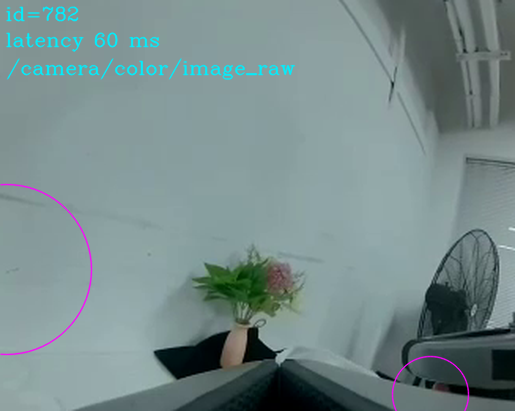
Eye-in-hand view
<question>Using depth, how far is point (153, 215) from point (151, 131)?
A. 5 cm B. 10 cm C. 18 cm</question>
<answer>C</answer>
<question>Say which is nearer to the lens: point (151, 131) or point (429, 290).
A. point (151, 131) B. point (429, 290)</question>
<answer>A</answer>
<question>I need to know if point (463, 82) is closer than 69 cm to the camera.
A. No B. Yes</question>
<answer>A</answer>
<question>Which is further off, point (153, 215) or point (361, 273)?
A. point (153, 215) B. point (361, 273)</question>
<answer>B</answer>
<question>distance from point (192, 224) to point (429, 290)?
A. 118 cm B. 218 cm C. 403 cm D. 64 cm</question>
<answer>A</answer>
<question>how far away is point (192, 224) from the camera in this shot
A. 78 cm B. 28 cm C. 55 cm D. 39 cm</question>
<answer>C</answer>
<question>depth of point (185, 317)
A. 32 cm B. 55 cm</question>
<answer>B</answer>
